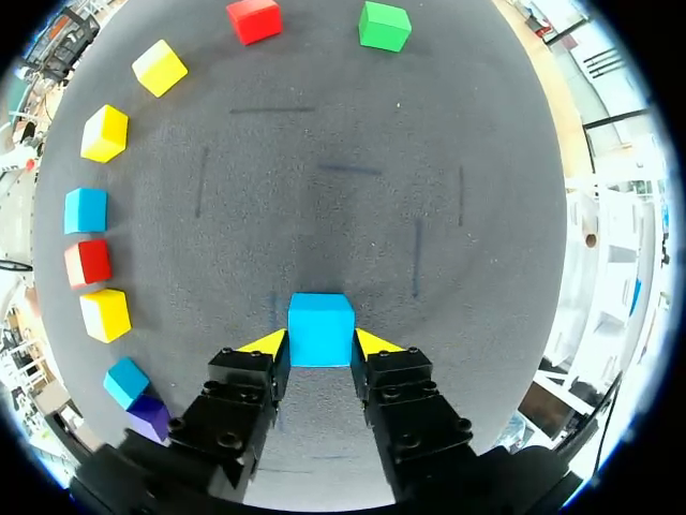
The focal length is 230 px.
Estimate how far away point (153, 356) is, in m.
0.12
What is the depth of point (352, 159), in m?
0.12
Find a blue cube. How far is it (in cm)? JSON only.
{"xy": [319, 317], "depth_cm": 9.4}
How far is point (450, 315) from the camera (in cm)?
13.4
